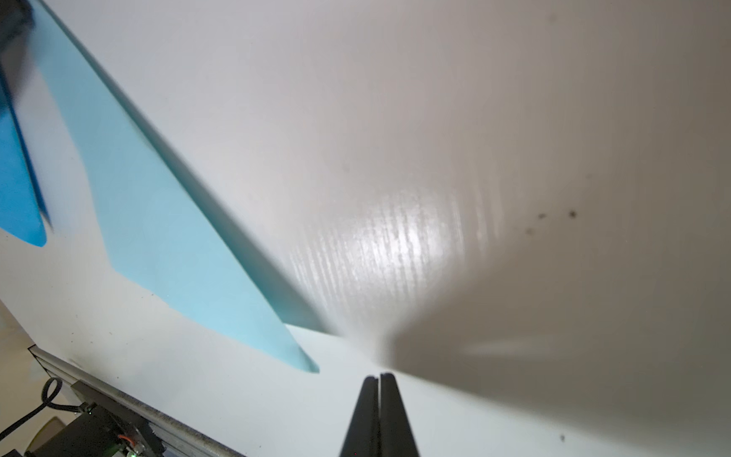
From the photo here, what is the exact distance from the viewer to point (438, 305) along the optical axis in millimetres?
81

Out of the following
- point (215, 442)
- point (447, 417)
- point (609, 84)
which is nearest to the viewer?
point (609, 84)

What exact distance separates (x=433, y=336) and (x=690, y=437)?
64 millimetres

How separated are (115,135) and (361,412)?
0.436 ft

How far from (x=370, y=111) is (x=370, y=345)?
0.07 metres

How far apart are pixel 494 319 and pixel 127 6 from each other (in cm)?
13.4

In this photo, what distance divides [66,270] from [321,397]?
0.25 meters

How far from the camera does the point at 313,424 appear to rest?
147 millimetres

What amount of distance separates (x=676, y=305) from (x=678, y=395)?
2.4cm

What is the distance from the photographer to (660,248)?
5.4 centimetres

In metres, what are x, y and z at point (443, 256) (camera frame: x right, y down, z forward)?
(0.021, 0.007, 0.074)

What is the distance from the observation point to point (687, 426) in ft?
0.21

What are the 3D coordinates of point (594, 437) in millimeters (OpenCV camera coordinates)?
(64, 55, 77)

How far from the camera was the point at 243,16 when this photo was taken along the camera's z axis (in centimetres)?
7.1

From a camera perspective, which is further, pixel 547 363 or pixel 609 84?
pixel 547 363

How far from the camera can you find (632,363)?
0.213 ft

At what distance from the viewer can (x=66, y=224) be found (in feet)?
0.63

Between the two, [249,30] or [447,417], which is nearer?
[249,30]

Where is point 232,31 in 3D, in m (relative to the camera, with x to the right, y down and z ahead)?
(-0.034, -0.047, 0.074)

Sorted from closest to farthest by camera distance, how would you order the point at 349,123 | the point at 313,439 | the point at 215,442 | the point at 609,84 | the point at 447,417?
the point at 609,84 < the point at 349,123 < the point at 447,417 < the point at 313,439 < the point at 215,442

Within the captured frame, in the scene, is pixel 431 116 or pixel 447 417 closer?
pixel 431 116

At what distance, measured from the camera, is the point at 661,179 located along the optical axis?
51 mm

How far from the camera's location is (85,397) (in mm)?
393
